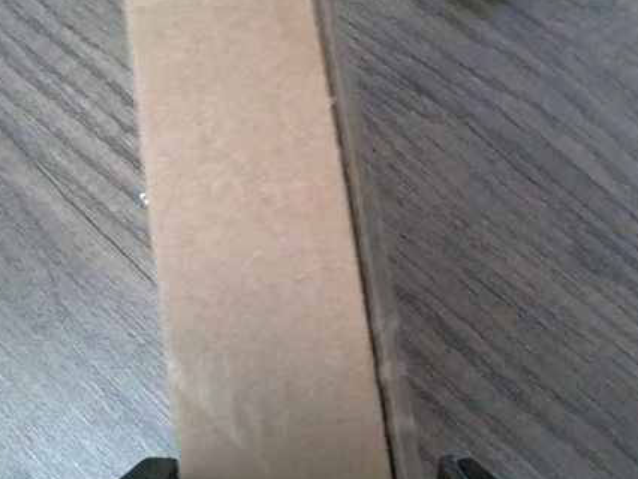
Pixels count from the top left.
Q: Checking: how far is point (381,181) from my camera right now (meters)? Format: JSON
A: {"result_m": 0.225}
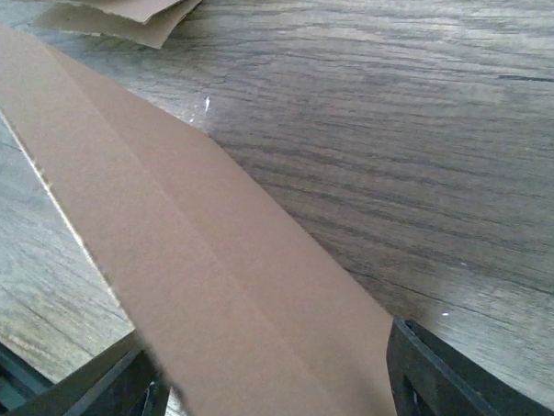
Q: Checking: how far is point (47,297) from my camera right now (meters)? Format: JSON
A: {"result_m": 0.322}
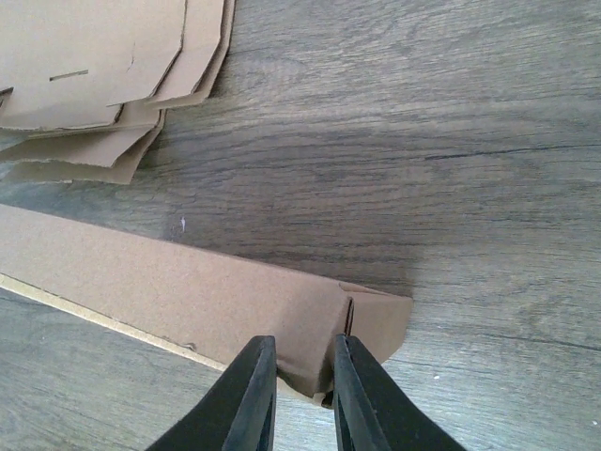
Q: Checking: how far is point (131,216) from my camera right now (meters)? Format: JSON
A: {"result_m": 0.319}
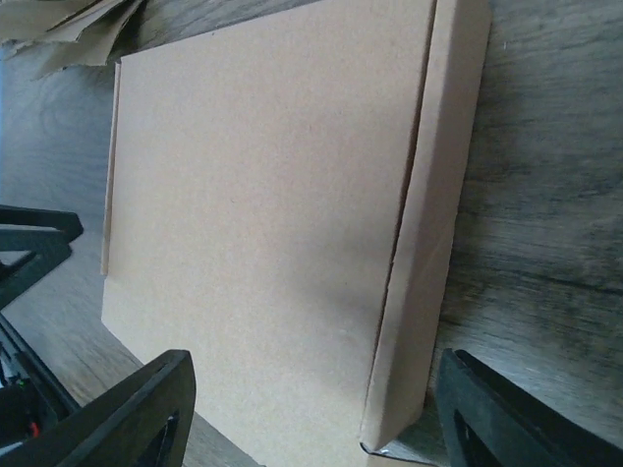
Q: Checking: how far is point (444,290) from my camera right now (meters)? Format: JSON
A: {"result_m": 0.127}
